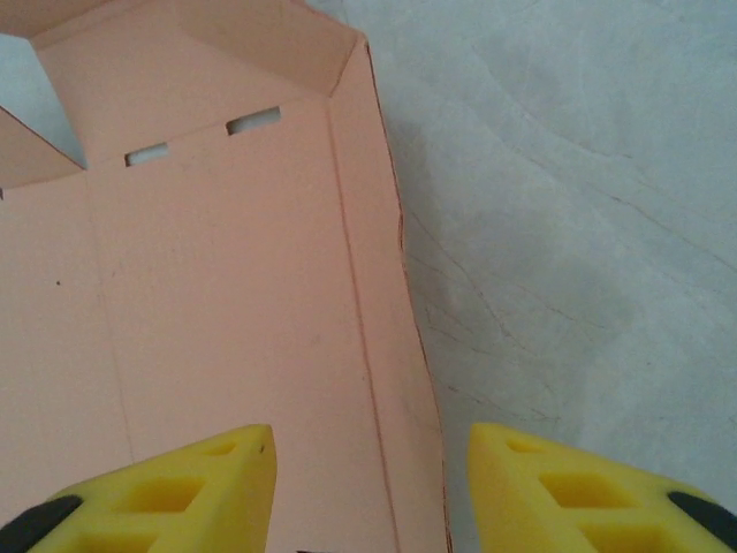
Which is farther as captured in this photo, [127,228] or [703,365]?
[127,228]

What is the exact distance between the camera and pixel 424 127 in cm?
13.6

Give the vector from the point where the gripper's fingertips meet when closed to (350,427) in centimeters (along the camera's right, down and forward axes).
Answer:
(-0.6, 1.4, 5.7)

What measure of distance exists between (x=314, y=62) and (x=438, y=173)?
4.9 centimetres

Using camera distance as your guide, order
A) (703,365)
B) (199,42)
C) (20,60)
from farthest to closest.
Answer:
1. (20,60)
2. (199,42)
3. (703,365)

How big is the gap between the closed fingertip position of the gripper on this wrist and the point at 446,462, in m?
0.059

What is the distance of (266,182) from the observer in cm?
15.2

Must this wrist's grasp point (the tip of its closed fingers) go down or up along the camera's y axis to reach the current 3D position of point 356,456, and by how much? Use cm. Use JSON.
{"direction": "down", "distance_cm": 2.4}

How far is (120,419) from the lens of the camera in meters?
0.175

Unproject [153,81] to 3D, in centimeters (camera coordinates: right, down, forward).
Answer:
(-7.4, -7.0, 15.9)

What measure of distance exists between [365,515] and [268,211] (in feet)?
0.350

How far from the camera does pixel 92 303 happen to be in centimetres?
17.5

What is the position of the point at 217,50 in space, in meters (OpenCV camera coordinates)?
(-0.049, -0.076, 0.150)

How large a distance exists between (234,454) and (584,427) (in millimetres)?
102

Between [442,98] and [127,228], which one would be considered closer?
[442,98]

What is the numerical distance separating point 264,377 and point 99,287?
0.250ft

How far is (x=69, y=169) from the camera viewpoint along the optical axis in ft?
0.562

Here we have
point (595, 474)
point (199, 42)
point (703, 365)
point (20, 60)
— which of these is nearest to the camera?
point (595, 474)

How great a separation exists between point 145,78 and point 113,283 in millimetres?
76

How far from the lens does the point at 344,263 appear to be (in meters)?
0.146

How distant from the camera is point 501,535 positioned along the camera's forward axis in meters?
0.074

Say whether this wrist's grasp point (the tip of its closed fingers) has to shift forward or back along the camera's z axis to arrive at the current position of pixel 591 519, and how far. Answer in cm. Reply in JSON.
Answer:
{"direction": "back", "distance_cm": 3.4}

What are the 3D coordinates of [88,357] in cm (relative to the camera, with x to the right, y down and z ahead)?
(-10.9, 3.2, 17.8)

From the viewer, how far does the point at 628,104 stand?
121 mm

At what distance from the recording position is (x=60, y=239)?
0.581 feet

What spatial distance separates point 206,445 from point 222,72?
0.123 m

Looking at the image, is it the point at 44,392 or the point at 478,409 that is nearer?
the point at 478,409
